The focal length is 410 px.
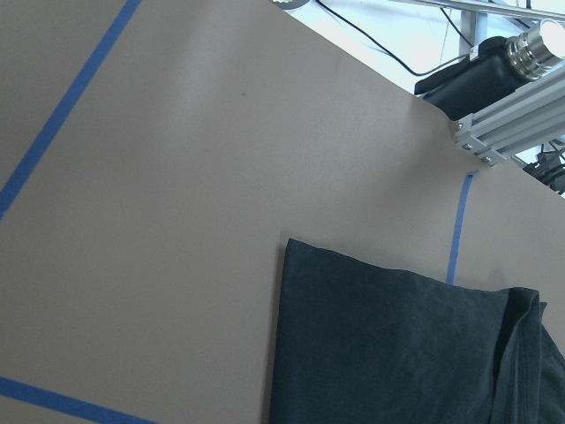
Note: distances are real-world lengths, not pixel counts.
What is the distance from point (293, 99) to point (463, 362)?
0.317 metres

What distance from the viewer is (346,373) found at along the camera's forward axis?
0.355 meters

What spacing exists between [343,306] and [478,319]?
0.552 feet

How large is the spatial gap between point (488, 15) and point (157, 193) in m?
0.696

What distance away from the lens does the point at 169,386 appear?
300 mm

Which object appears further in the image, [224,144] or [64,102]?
[224,144]

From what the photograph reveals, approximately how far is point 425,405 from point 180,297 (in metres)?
0.250

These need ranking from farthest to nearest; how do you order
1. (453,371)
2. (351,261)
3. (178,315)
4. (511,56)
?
(511,56) > (453,371) > (351,261) > (178,315)

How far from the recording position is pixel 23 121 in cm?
30.1

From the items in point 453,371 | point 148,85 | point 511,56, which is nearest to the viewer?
point 148,85

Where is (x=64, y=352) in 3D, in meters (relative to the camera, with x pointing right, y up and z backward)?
(-0.148, -0.094, -0.278)

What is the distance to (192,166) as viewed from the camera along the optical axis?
0.348 metres

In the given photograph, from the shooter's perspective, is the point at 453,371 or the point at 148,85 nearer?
the point at 148,85

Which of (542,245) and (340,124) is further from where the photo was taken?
(542,245)

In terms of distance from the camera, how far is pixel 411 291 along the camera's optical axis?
1.336ft

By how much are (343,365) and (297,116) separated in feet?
0.776

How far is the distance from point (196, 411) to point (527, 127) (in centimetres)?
42.0

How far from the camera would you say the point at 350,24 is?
0.618 m

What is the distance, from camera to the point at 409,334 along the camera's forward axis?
39.6 cm

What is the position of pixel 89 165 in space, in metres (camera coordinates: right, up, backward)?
(-0.147, 0.037, -0.313)

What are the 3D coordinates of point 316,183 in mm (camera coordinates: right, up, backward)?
(32, 30, -397)

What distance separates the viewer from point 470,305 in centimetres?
43.6

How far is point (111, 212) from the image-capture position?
312 mm
